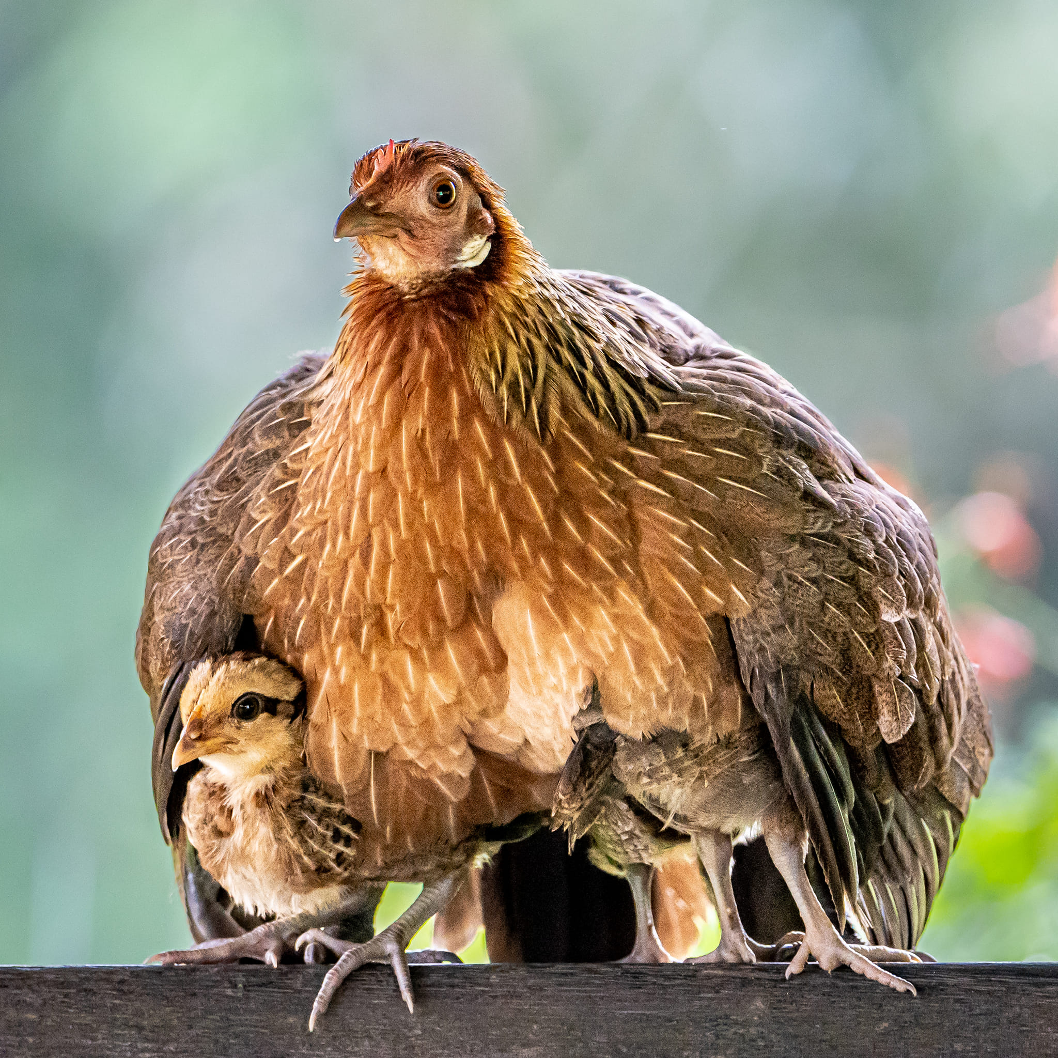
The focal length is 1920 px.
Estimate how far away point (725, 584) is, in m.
0.566
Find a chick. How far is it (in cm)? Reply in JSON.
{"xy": [268, 813], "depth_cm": 59.1}
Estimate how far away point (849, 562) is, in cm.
57.2
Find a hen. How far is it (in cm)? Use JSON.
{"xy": [570, 554], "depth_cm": 56.3}
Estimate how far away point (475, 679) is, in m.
0.574
